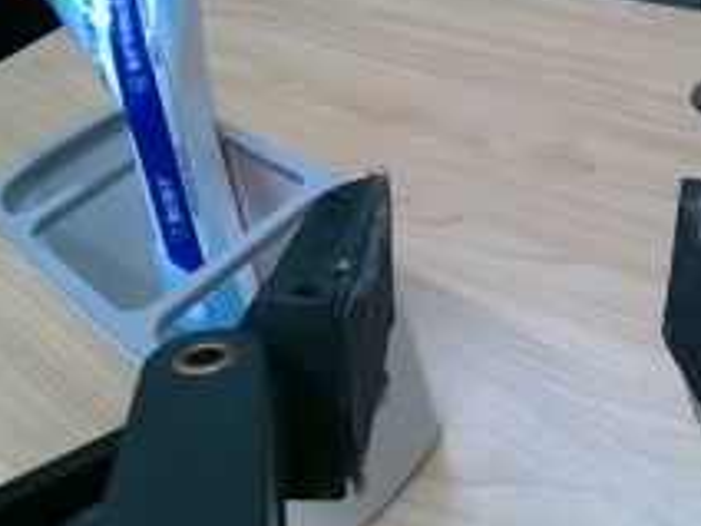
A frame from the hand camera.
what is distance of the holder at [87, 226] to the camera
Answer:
~26.8cm
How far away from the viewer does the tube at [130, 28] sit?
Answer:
~22.2cm
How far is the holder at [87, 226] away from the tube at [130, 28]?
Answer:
~7.7cm
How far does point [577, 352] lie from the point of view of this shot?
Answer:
~29.0cm
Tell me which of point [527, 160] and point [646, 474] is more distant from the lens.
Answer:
point [527, 160]
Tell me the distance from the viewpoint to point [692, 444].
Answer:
~24.9cm
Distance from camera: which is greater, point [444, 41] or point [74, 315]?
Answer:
point [444, 41]
